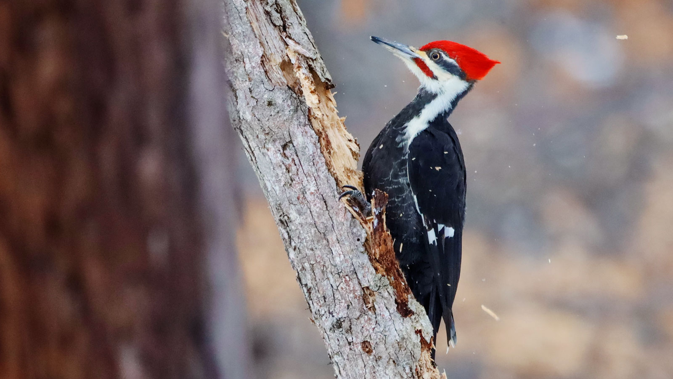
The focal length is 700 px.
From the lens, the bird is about 77 centimetres away.
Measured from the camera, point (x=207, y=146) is 28 centimetres away.
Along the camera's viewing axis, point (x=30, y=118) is 28 centimetres out.
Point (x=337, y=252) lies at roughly 63 centimetres from the camera.
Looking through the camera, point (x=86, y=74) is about 28 centimetres away.
